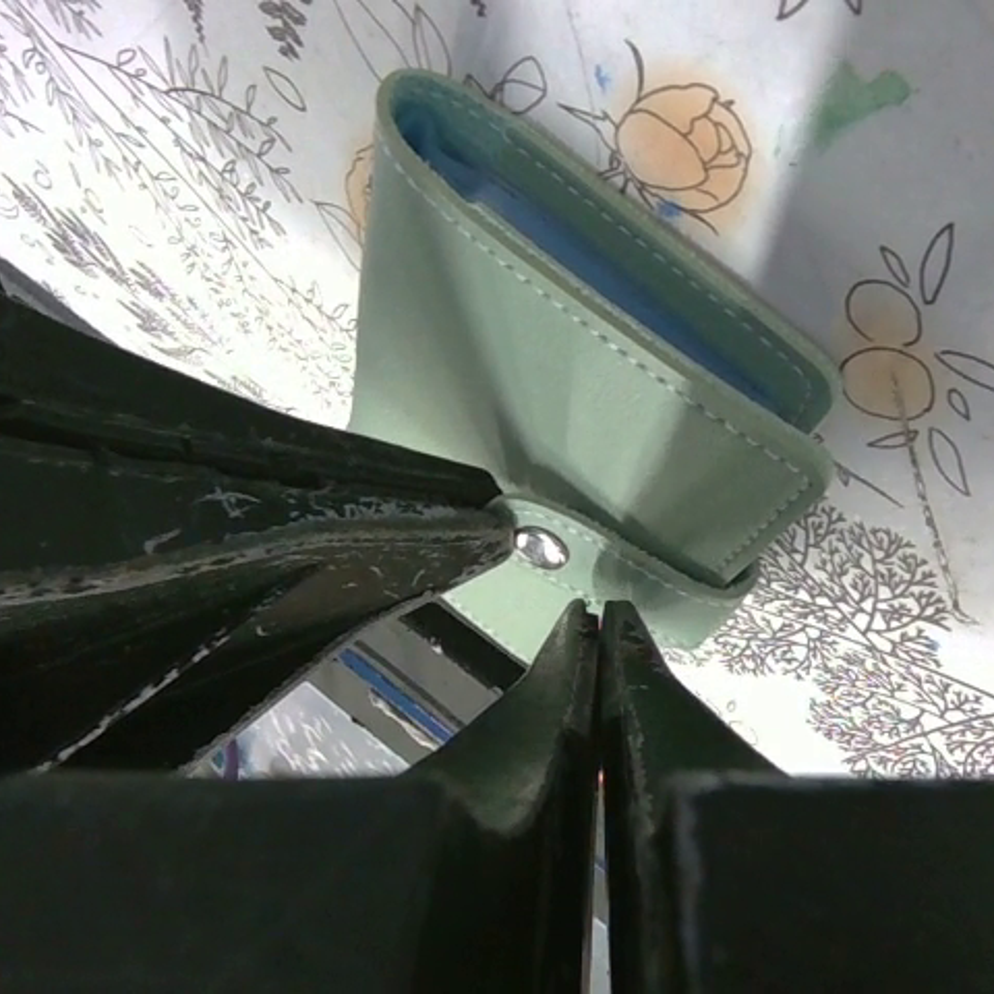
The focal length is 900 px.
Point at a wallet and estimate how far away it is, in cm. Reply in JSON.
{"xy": [576, 361], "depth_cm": 12.2}
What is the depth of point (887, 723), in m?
0.16
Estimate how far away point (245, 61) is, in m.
0.15
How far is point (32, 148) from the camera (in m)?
0.22
